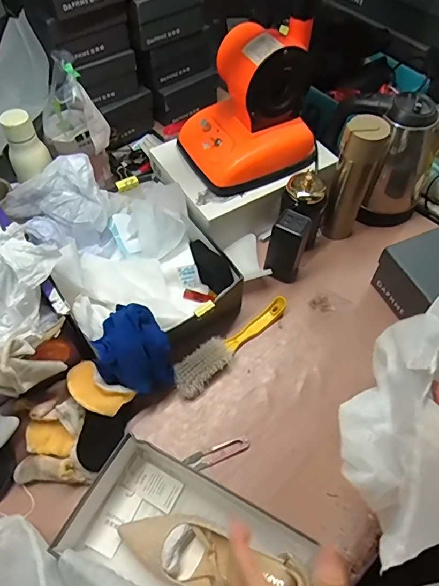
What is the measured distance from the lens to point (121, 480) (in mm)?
601

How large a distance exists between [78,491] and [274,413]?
303 mm

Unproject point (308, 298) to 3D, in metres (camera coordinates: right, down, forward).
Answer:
(0.159, 0.010, 0.768)

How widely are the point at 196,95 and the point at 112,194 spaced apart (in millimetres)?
396

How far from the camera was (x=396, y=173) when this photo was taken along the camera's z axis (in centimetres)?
83.2

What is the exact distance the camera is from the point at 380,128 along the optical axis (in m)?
0.672

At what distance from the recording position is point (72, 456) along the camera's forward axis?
0.593 m

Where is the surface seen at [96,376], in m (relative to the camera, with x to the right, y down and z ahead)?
(-0.183, 0.124, 0.634)

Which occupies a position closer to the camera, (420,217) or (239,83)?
(239,83)

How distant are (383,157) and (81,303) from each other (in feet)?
1.853

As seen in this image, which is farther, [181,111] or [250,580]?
[181,111]

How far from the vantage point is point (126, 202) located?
2.621 feet

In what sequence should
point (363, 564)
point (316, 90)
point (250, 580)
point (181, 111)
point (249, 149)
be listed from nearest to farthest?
point (250, 580) < point (363, 564) < point (249, 149) < point (316, 90) < point (181, 111)

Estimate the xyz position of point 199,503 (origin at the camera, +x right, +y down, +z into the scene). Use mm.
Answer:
(-26, 283, 575)

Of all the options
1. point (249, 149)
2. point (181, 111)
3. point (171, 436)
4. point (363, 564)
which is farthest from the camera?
point (181, 111)

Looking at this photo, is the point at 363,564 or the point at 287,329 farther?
the point at 287,329

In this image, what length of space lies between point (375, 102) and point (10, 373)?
70.3 cm

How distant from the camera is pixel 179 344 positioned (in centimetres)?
67.9

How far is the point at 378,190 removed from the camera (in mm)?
859

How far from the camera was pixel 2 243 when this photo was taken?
585 millimetres

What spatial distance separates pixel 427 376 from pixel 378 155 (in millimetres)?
456

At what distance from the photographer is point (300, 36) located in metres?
0.654

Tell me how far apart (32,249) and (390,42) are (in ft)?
2.685
